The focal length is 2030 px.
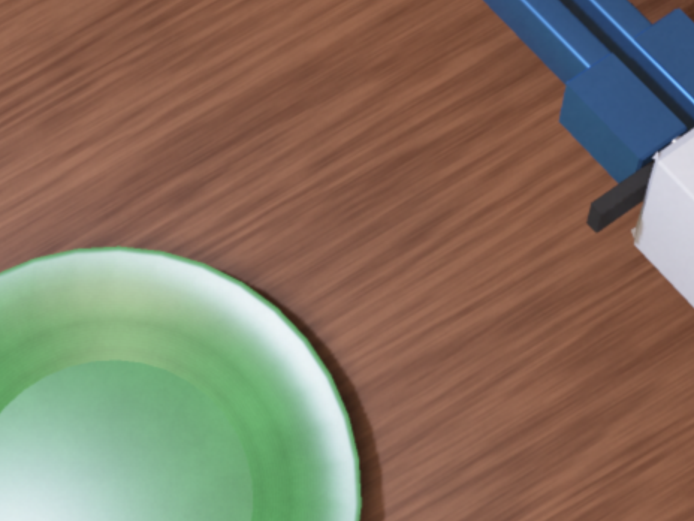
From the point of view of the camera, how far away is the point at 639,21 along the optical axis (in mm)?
731

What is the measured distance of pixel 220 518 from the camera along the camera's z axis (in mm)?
859

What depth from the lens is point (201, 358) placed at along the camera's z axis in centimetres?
87.3

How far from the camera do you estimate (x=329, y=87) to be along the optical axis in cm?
91.3

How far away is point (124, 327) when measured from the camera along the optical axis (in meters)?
0.877

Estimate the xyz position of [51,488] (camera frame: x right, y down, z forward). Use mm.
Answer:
(-126, 97, 864)

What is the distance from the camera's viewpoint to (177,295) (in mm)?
872

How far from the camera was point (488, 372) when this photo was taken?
2.876ft

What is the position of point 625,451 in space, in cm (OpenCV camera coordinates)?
(11.9, 8.1, 86.6)

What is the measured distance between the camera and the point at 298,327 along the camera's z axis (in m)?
0.884

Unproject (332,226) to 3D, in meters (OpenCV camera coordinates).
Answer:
(-0.006, -0.015, 0.895)

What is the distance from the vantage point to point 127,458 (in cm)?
86.7
